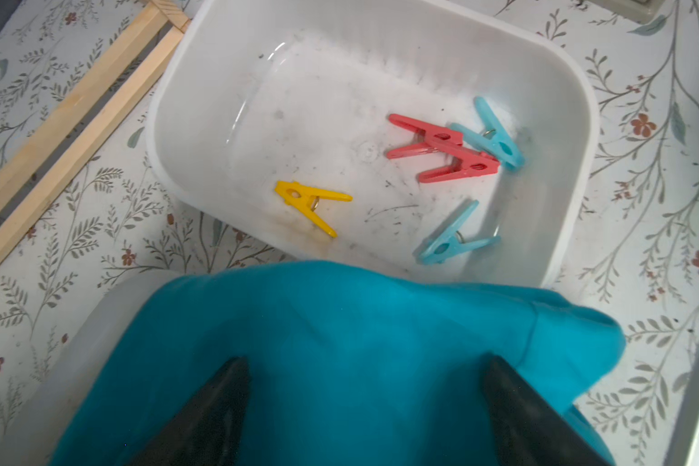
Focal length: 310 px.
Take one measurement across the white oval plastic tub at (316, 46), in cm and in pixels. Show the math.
Real size: about 24.6 cm
Edges: (172, 58), (580, 201)
Size in pixels = sqrt((580 - 172)^2 + (201 - 58)^2) = 432 px
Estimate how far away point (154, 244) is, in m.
0.265
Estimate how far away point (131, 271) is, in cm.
26.3
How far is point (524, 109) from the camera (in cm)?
21.5
